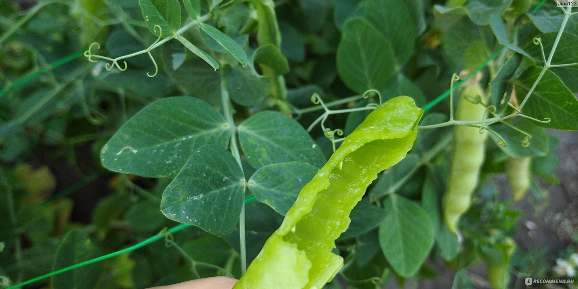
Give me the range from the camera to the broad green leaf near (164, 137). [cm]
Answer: Around 17.0 cm.
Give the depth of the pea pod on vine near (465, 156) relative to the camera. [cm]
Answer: Around 21.8 cm.
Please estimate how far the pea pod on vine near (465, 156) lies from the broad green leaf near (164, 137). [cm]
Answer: Around 14.5 cm.
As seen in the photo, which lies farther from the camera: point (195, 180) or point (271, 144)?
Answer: Point (271, 144).
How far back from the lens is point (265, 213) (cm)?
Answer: Around 19.6 cm.
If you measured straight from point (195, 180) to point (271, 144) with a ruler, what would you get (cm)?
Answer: Around 4.1 cm.
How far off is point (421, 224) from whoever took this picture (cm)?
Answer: Around 22.1 cm.
